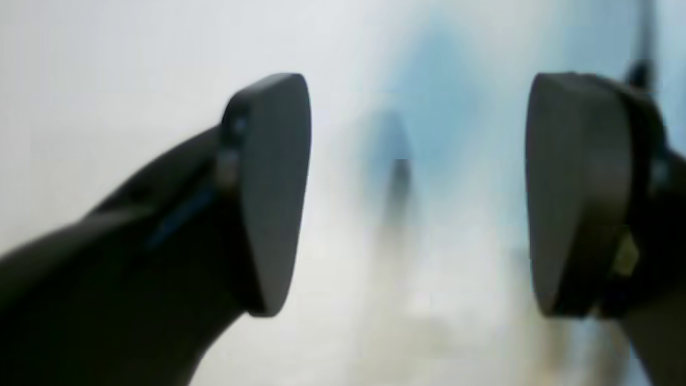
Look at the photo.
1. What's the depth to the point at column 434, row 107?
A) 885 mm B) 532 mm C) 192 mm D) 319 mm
C
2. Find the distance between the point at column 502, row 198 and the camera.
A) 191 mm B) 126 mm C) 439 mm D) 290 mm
A
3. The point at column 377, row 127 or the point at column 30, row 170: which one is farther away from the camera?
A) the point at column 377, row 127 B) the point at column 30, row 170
B
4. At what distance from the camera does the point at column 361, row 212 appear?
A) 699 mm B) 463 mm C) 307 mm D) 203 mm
D
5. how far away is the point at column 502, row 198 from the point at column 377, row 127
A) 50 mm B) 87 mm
A
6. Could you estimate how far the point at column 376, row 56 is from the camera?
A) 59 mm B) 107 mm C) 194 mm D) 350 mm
C
